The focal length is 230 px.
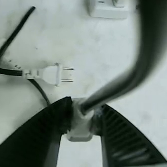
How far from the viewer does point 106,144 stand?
9.6cm

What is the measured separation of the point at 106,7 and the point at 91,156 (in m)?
0.155

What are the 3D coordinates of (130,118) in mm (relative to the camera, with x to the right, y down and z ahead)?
(50, 37, 240)

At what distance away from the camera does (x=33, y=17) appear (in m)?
0.247

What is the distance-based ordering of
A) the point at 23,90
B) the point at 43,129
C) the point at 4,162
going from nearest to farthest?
1. the point at 4,162
2. the point at 43,129
3. the point at 23,90

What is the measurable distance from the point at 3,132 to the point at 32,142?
0.134 m

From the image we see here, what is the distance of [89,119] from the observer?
124 mm

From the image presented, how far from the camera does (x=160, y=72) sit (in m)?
0.259

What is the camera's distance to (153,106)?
0.247 metres

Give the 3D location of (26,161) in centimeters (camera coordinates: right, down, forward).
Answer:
(-2.0, 2.8, 8.5)

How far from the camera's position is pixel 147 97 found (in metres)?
0.249

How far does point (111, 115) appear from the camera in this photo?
117mm

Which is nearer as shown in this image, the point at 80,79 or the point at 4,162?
the point at 4,162

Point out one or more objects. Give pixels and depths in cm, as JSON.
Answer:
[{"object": "white plug", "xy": [77, 129], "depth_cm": 12.7}, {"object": "loose plug", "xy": [52, 74], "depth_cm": 22.2}]

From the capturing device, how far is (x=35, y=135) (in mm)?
100

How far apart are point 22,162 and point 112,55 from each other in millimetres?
187

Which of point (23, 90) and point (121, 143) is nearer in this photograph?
point (121, 143)

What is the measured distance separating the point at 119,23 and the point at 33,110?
13.9 centimetres
